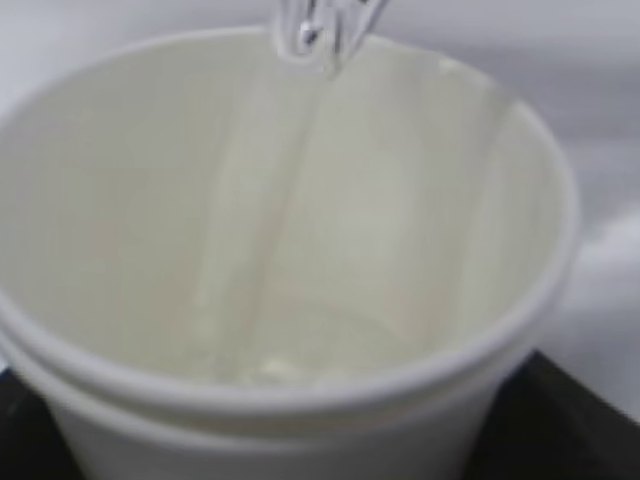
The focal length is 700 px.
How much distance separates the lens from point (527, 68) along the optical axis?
27.0 cm

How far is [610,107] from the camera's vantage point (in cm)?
25.3

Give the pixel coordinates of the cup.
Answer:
[265,367]

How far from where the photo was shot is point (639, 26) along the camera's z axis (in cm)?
29.4

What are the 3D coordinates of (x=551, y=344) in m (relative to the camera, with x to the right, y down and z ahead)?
(0.056, 0.025, 0.178)

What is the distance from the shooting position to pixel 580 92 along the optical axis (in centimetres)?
25.9

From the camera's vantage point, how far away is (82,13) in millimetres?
300

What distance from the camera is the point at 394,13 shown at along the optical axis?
30.2 centimetres

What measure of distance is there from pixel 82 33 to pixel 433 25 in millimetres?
146

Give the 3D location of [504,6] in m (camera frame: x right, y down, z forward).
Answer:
(0.079, -0.101, 0.306)

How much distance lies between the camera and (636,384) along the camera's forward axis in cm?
16.9

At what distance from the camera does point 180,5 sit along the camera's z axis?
305 millimetres
